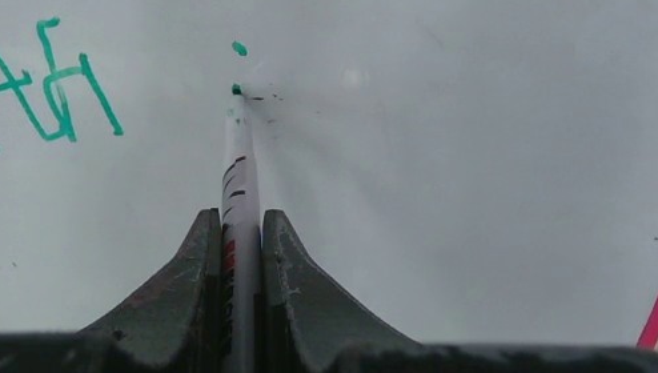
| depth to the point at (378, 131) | 19.2 cm |
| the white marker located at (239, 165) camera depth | 16.0 cm |
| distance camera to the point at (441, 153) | 19.6 cm |
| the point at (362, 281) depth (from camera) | 23.6 cm |
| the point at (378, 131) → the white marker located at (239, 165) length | 5.4 cm |
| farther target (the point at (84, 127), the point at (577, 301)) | The point at (577, 301) |
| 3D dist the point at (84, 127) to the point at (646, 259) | 20.4 cm |
